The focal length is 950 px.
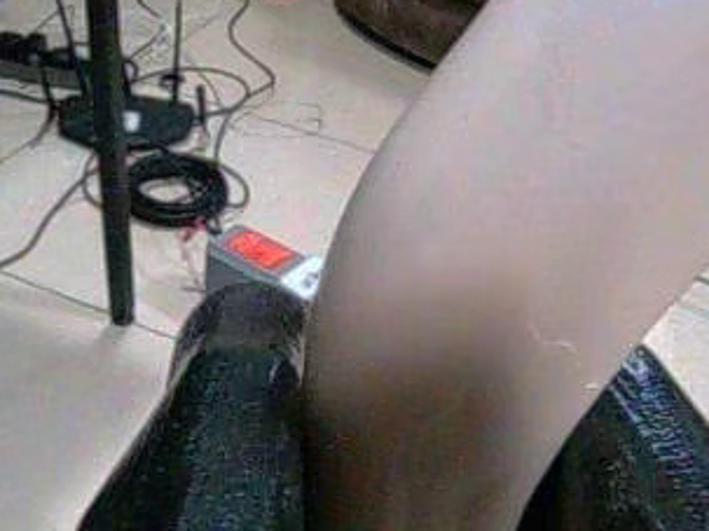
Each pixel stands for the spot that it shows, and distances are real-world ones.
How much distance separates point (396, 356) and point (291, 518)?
0.012 m

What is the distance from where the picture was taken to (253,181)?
1237mm

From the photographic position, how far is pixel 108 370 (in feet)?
3.067

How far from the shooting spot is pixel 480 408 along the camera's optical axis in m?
0.062

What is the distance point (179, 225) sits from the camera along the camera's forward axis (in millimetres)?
1134

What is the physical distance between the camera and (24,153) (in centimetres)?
120.8

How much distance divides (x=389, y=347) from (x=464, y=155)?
1.3cm

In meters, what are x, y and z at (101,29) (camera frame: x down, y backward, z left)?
(-0.201, -0.797, 0.214)

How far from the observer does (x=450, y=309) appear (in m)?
0.059

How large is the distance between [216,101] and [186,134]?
124 mm

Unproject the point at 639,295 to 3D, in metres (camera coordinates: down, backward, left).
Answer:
(0.002, -0.060, -0.018)

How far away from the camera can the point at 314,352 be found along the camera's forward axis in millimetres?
69

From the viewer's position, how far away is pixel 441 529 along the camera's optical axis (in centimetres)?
6.8

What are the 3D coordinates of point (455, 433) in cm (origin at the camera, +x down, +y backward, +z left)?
(1.1, -6.3, -0.7)

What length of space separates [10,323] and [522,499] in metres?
0.969

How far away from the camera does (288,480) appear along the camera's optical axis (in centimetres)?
6.0
